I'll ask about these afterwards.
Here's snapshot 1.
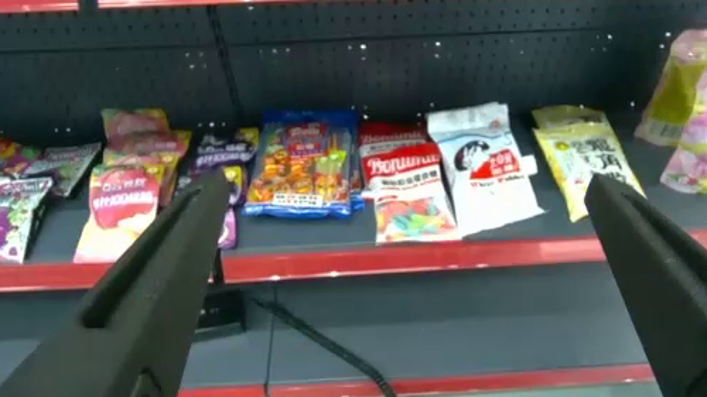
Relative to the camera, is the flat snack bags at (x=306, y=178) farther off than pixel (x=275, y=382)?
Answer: No
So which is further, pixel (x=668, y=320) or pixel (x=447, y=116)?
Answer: I'd go with pixel (x=447, y=116).
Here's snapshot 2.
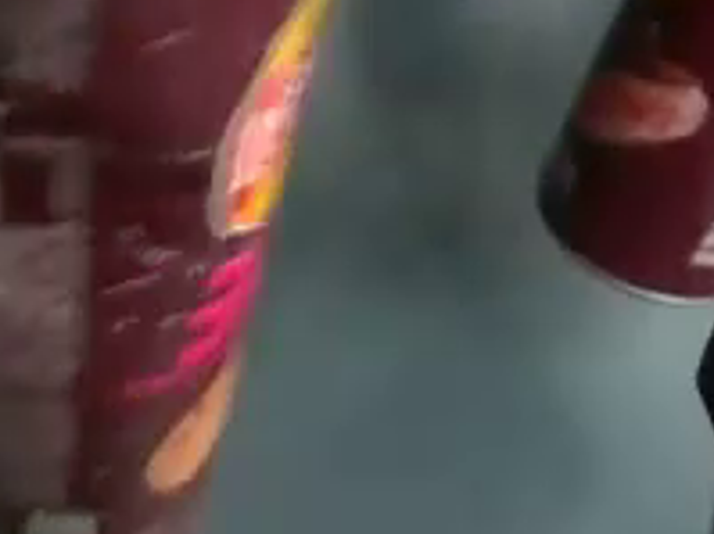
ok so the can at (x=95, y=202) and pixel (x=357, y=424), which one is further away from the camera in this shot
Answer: Pixel (x=357, y=424), it's more distant.
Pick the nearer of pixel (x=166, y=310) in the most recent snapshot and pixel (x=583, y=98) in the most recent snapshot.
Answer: Should be pixel (x=166, y=310) in the most recent snapshot.
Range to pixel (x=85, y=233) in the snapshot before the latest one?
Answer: Estimated at 68.5 cm.
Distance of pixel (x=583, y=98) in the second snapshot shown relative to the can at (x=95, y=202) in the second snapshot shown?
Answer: Looks like 19.3 cm.
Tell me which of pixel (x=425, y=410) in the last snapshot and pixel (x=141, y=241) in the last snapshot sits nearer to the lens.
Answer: Pixel (x=141, y=241) in the last snapshot.
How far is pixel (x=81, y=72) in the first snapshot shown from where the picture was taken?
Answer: Estimated at 76.8 cm.
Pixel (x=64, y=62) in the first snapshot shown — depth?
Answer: Roughly 75.5 cm from the viewpoint.
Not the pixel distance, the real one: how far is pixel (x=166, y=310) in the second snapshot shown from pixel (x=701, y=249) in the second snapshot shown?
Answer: About 18.0 cm apart.
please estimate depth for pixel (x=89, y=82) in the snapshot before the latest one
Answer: Around 78.1 cm.
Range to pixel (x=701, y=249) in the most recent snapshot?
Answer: 30.8 cm.
